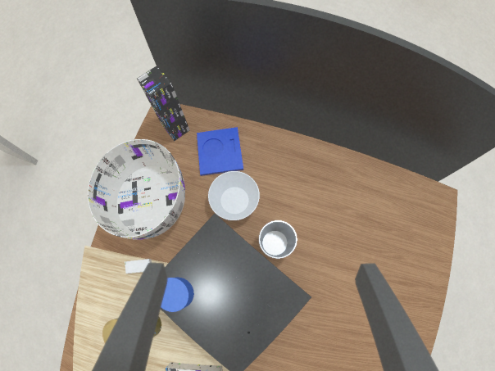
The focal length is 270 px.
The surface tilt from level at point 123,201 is 0 degrees.
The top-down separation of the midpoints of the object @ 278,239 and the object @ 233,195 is 108 millimeters.
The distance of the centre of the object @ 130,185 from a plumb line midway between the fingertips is 241 millimeters.
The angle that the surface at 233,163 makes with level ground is 0 degrees.
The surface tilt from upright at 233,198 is 90 degrees.
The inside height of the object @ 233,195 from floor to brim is 35 millimeters.
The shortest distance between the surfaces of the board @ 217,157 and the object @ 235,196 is 26 millimeters.
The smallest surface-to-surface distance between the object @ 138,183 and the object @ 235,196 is 41 millimeters.
